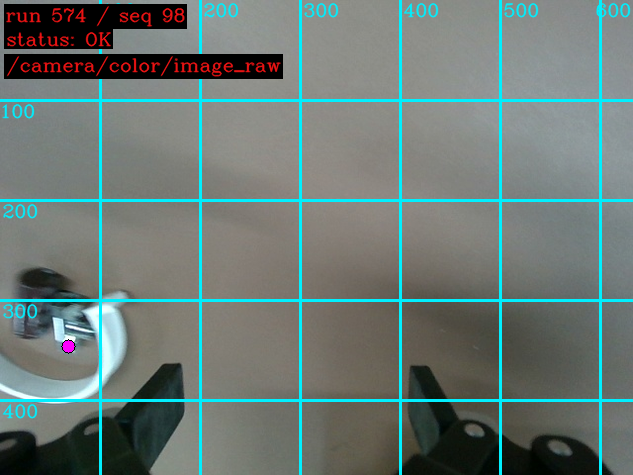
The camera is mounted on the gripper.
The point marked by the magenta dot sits 0.302m from the gripper's fingertips.
